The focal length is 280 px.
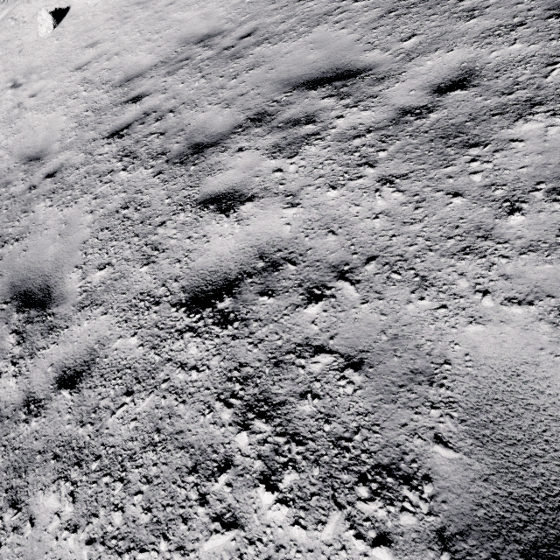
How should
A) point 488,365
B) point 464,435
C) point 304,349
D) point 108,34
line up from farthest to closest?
1. point 108,34
2. point 304,349
3. point 488,365
4. point 464,435

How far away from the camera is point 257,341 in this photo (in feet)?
6.19

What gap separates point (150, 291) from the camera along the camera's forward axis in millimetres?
2504

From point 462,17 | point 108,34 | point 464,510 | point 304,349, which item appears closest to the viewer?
point 464,510

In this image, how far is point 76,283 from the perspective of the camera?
9.70 feet

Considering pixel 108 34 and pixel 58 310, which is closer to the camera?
pixel 58 310

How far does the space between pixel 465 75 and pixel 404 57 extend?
0.77m

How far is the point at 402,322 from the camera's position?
1.60 meters

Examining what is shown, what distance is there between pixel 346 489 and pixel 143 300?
208 cm

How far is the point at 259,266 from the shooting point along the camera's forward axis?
2223mm

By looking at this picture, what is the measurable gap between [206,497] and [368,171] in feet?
8.16

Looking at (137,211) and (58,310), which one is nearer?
(58,310)

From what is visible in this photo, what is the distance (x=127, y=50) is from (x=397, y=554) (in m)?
9.33

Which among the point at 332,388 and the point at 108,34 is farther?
the point at 108,34

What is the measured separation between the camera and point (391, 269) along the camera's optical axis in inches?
71.0

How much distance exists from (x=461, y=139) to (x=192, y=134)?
3110 mm

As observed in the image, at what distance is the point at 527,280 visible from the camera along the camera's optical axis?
1482 millimetres

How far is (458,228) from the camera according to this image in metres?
1.78

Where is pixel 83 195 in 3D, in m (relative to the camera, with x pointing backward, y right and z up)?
(-3.92, -2.75, 1.18)

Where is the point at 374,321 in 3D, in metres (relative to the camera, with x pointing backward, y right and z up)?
(-1.67, 0.56, -0.25)

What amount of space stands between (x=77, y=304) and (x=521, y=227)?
3.64 metres

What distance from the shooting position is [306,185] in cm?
249

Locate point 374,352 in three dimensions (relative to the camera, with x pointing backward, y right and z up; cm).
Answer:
(-158, 53, -41)
